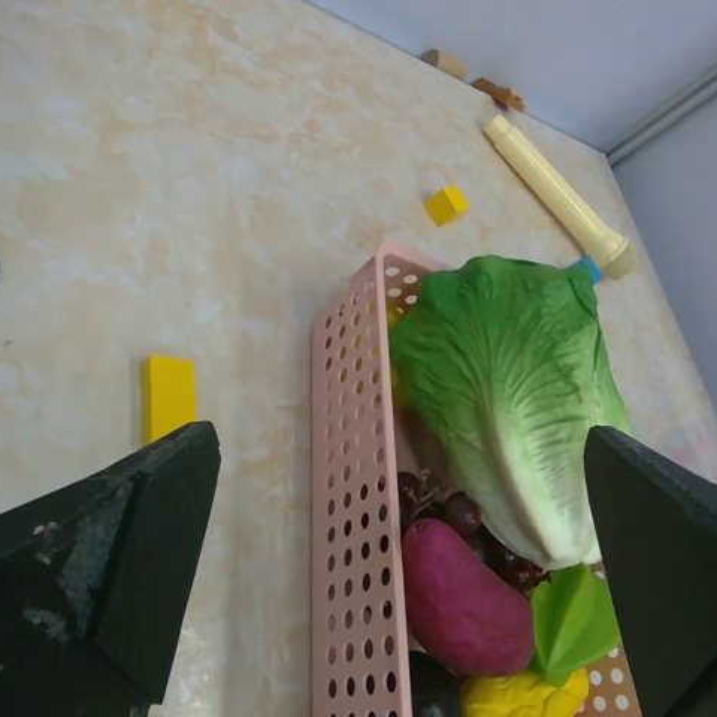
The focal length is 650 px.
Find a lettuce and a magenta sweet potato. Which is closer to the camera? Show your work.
Lettuce: at (498, 339), depth ≈ 34.6 cm
Magenta sweet potato: at (471, 620), depth ≈ 29.5 cm
Depths: 29.5 < 34.6
Closer to the camera: magenta sweet potato
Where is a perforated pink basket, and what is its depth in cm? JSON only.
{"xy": [360, 454], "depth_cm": 33.8}
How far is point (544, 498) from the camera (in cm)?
33.3
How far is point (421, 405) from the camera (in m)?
0.37
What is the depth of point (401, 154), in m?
0.59
